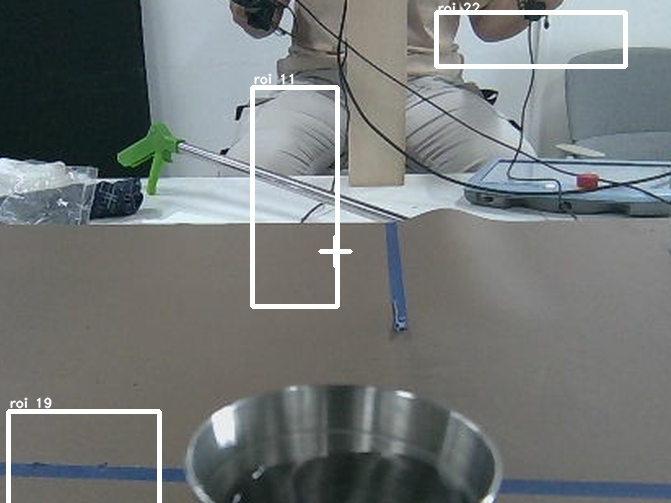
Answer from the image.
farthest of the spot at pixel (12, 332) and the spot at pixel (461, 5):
The spot at pixel (461, 5)
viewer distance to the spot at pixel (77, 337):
0.5 meters
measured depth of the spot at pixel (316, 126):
1.5 meters
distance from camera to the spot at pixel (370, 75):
1.2 meters
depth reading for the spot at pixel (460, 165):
1.5 meters
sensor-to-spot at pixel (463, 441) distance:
0.2 meters
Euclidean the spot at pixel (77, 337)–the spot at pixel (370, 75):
0.9 meters
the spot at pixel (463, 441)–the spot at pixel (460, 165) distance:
1.3 meters
